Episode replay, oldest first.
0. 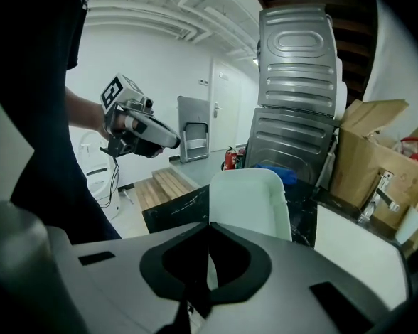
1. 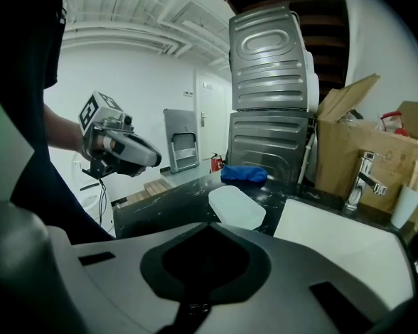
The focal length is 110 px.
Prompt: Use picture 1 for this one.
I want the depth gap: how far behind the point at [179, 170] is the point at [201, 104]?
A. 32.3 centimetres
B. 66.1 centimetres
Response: A

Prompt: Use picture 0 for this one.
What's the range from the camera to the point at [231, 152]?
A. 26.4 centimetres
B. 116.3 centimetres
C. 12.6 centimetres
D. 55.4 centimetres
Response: B

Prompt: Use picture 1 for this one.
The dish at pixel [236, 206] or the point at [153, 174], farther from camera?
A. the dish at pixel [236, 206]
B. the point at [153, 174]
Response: B

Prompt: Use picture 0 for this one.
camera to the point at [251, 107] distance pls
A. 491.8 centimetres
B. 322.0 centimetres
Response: B

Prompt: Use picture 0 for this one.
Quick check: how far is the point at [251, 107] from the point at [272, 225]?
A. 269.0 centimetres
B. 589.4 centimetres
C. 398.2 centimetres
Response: C

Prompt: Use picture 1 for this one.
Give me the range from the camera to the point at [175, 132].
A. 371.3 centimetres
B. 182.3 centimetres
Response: B

